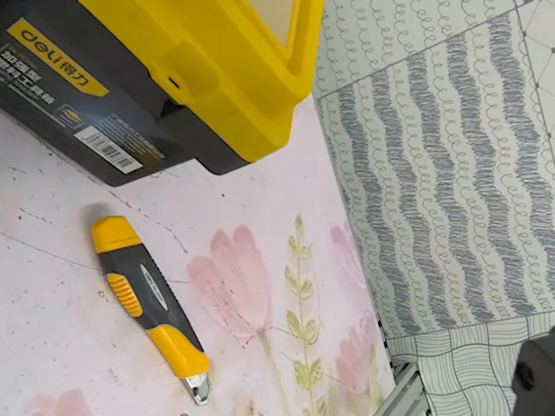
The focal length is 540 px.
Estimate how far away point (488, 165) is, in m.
0.71
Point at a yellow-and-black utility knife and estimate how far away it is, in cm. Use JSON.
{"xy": [134, 276], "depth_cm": 38.6}
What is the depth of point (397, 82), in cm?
73.8
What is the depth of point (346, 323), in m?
0.67
